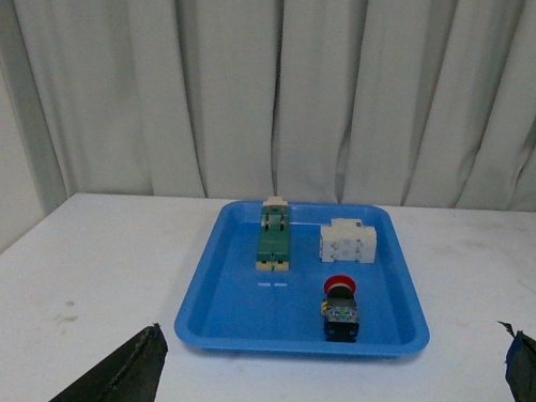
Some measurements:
<question>Give the lateral move that would center the gripper on the blue tray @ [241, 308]. Roughly is fine.</question>
<answer>Left: 69 mm</answer>
<question>Estimate the distance from the camera to the blue tray. Roughly is fine.</question>
<answer>509 mm</answer>
